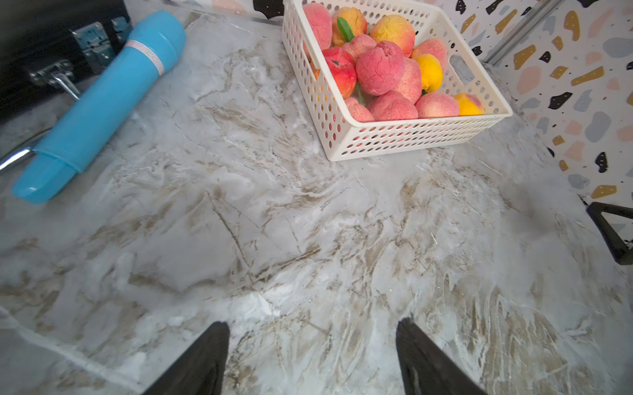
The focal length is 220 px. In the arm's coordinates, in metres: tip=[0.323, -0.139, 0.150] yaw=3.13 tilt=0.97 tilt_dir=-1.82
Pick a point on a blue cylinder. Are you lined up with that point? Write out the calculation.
Blue cylinder: pixel (84, 129)
Where the gripper would land, going straight down: (265, 327)
Error right in the picture ≈ -0.179 m
Error up in the picture ≈ 0.147 m
Picture right, in the arm's axes = (cos(yaw), sin(yaw)) = (cos(3.13), sin(3.13)) = (-1.000, 0.012)
Picture up, in the arm's axes = (-sin(yaw), cos(yaw)) = (-0.012, -1.000)
Move = error right × picture right + error up × picture up = -0.179 × (-1.000, 0.012) + 0.147 × (-0.012, -1.000) = (0.177, -0.149) m
Target = tip + move = (0.323, -0.139) + (0.177, -0.149) = (0.500, -0.288) m
Length of the move = √(0.177² + (-0.149)²) = 0.231 m
Lined up (within 0.02 m)? 0.231 ≥ 0.02, so no
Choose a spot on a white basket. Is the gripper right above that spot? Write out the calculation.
White basket: pixel (350, 139)
Where the gripper would land, going straight down: (265, 327)
Error right in the picture ≈ 0.073 m
Error up in the picture ≈ 0.186 m
Picture right, in the arm's axes = (cos(yaw), sin(yaw)) = (cos(3.13), sin(3.13)) = (-1.000, 0.012)
Picture up, in the arm's axes = (-sin(yaw), cos(yaw)) = (-0.012, -1.000)
Move = error right × picture right + error up × picture up = 0.073 × (-1.000, 0.012) + 0.186 × (-0.012, -1.000) = (-0.075, -0.185) m
Target = tip + move = (0.323, -0.139) + (-0.075, -0.185) = (0.248, -0.324) m
Length of the move = √((-0.075)² + (-0.185)²) = 0.200 m
Lined up (within 0.02 m)? 0.200 ≥ 0.02, so no
